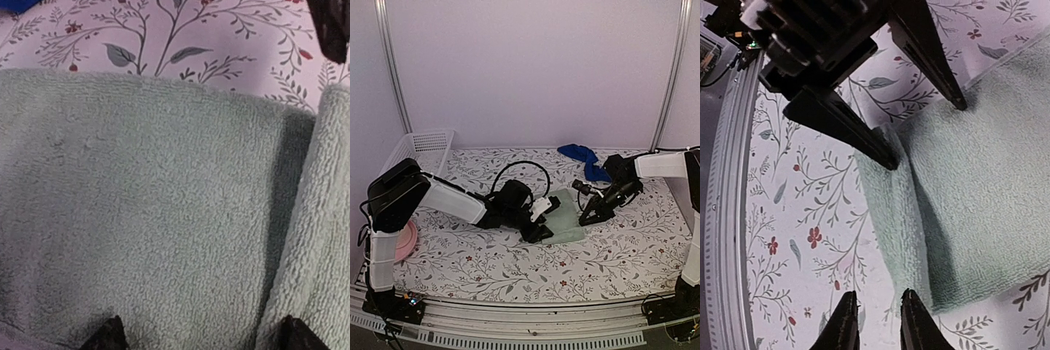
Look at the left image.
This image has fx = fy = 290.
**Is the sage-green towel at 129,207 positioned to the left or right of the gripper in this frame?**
Left.

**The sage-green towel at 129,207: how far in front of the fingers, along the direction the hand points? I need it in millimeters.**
35 mm.

